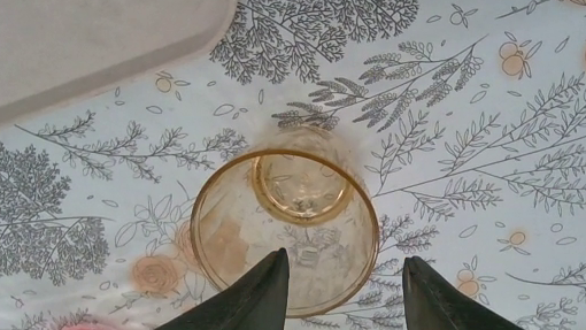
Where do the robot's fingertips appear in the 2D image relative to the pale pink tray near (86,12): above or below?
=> below
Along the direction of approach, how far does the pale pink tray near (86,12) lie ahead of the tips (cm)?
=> 12.4
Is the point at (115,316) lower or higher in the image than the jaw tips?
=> lower
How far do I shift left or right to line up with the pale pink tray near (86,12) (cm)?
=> left: 12.3
